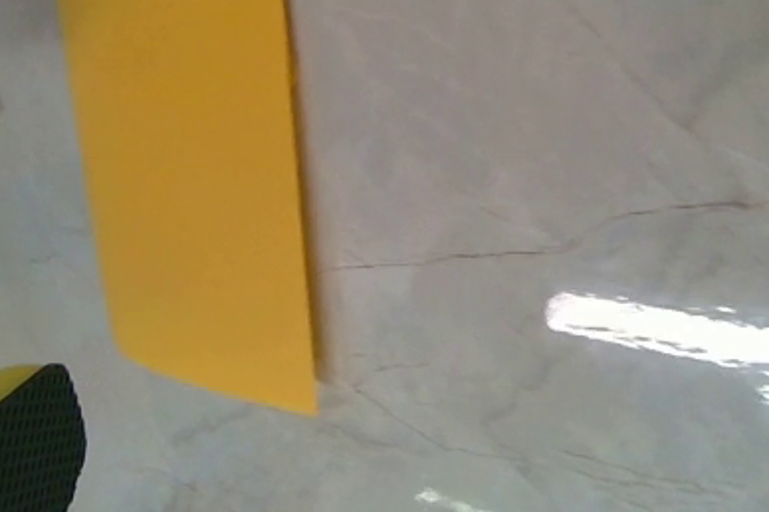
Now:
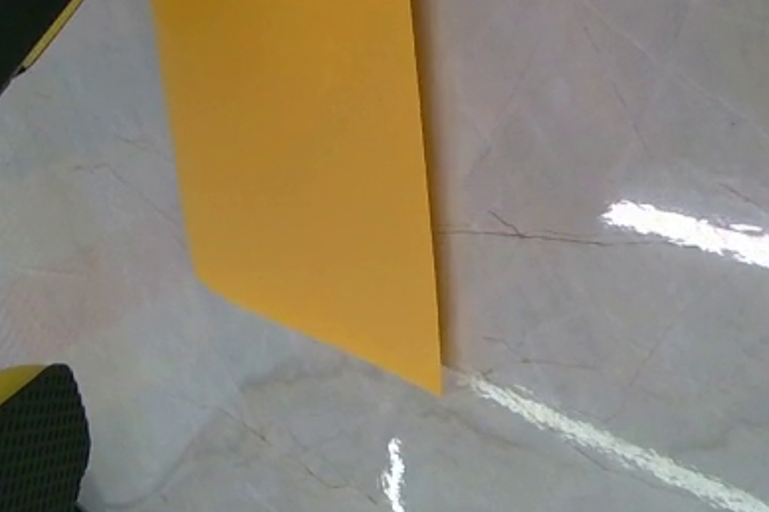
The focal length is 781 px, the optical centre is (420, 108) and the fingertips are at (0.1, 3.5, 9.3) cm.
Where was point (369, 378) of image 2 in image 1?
[271, 411]
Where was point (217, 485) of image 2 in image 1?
out of view
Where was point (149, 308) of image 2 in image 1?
[93, 384]
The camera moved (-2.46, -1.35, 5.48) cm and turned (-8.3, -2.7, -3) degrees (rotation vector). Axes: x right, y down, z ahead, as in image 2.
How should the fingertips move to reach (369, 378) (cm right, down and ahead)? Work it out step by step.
In image 1: (271, 411)
Lens distortion: small
With the camera's turn undone = (271, 411) rotated by (8.3, 2.7, 3) degrees = (302, 278)
Parallax in y = 278 − 378 = -100 px
Pixels from centre = 278 − 108 = 170 px
Depth = (focal length × move down − pixels from centre × move ahead) / parallax = (781 × (-1.35) − 170 × 5.48) / (-100) = (-1054.35 − 931.6) / (-100) = -1985.95 / (-100) = 19.9 cm
Right of the camera = (x − centre x) × depth / focal length = (369 − 420) × 19.9 / 781 = -1.3 cm
Down from the camera = (y − centre y) × depth / focal length = (378 − 108) × 19.9 / 781 = 6.9 cm
Offset = (right, down, depth) − fingertips = (-1.3, 6.9, 19.9) − (0.1, 3.5, 9.3) = (-1.4, 3.4, 10.6) cm
Would closing now pinch that exact spot? no
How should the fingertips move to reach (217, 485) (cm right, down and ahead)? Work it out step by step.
In image 1: out of view, so can't triangulate
Depth ≈ 29.0 cm
Right of the camera = (x − centre x) × depth / focal length = (217 − 420) × 29.0 / 781 = -7.5 cm
Down from the camera = (y − centre y) × depth / focal length = (485 − 108) × 29.0 / 781 = 14.0 cm
Offset = (right, down, depth) − fingertips = (-7.5, 14.0, 29.0) − (0.1, 3.5, 9.3) = (-7.6, 10.5, 19.7) cm
Would closing now pinch that exact spot? no
